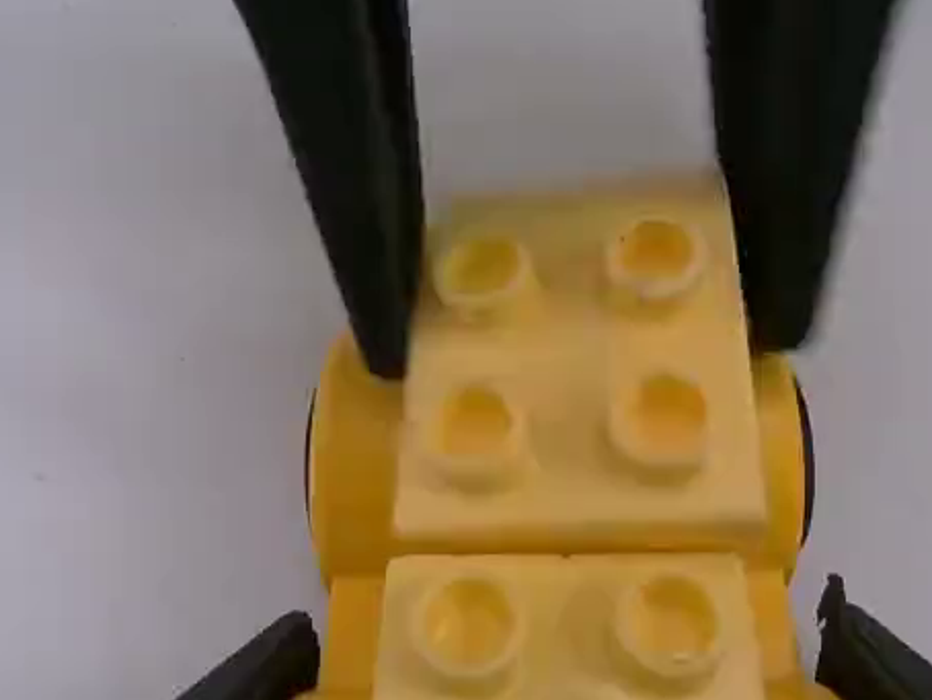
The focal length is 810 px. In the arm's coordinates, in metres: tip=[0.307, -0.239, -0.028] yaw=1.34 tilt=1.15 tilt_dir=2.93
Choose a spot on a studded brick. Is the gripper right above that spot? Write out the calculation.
Studded brick: pixel (581, 358)
Where the gripper would land: (571, 653)
Offset right in the image ≈ 0.003 m
Offset up in the image ≈ 0.015 m
Image right, in the arm's axes = (cos(yaw), sin(yaw)) = (cos(1.34), sin(1.34)) = (0.229, 0.973)
Image up, in the arm's axes = (-sin(yaw), cos(yaw)) = (-0.973, 0.229)
Move = offset right × image right + offset up × image up = 0.003 × (0.229, 0.973) + 0.015 × (-0.973, 0.229) = (-0.014, 0.006) m
Target = tip + move = (0.307, -0.239) + (-0.014, 0.006) = (0.293, -0.233) m
Distance to move = √((-0.014)² + 0.006²) = 0.015 m
Lined up (within 0.02 m)? 0.015 < 0.02, so yes
